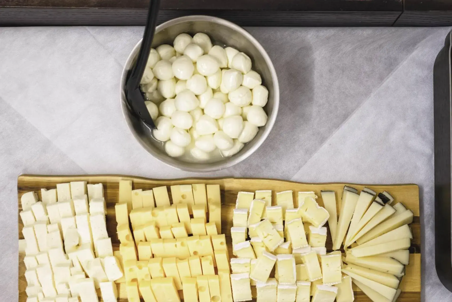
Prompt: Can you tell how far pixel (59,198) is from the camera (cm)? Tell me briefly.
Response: From the lens, pixel (59,198) is about 79.1 cm away.

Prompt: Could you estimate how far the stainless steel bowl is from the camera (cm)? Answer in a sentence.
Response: The picture puts the stainless steel bowl at a depth of 76.2 cm.

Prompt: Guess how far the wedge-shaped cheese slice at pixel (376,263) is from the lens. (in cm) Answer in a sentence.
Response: The distance between the lens and the wedge-shaped cheese slice at pixel (376,263) is 77.4 cm.

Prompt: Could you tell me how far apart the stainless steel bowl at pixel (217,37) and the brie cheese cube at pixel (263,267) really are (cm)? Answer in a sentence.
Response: From the stainless steel bowl at pixel (217,37) to the brie cheese cube at pixel (263,267) it is 30.4 cm.

